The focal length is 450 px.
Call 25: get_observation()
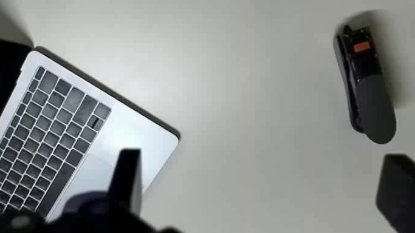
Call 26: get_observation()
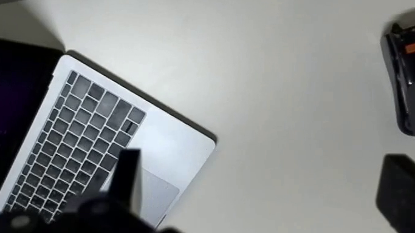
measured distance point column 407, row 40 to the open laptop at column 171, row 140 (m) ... 0.28
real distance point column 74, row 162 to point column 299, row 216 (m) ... 0.31
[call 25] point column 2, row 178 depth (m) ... 0.60
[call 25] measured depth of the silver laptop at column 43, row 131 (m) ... 0.57
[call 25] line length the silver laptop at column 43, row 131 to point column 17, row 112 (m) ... 0.04
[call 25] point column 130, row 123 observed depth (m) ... 0.56
